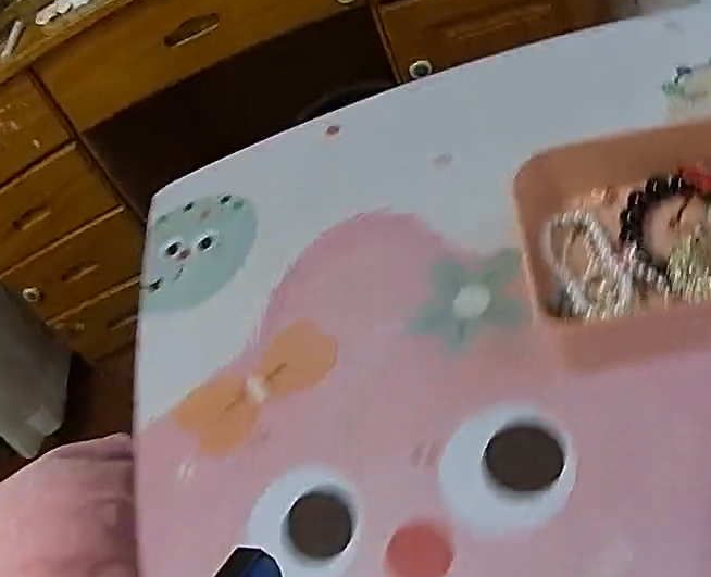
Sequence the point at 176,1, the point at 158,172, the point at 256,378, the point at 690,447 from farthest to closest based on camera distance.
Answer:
the point at 158,172
the point at 176,1
the point at 256,378
the point at 690,447

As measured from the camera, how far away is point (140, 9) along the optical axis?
2.841ft

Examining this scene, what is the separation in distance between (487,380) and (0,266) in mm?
1112

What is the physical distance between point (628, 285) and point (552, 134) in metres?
0.160

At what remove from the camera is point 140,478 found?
0.403 meters

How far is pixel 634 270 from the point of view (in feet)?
1.113

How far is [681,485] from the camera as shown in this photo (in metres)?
0.275

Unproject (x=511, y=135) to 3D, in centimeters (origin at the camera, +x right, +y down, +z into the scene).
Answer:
(10.7, -11.1, 46.4)

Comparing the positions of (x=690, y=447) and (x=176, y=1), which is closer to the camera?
(x=690, y=447)

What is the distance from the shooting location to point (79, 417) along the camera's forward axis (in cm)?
139.2

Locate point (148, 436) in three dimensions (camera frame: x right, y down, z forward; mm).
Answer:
(-140, 91, 420)

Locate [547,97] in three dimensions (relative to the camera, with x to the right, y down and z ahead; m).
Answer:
(0.138, -0.148, 0.479)

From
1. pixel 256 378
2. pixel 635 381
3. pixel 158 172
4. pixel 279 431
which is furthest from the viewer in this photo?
pixel 158 172

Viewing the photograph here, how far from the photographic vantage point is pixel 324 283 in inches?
17.30

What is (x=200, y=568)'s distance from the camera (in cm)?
34.8

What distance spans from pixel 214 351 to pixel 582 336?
0.801 feet

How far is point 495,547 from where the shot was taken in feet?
0.964

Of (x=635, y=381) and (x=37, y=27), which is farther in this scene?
(x=37, y=27)

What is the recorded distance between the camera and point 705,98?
1.392 ft

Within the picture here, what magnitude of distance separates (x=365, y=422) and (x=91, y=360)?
1189 mm

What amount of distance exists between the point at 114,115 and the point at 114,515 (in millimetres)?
643

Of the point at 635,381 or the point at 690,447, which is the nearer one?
the point at 690,447

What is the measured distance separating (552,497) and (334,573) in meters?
0.117
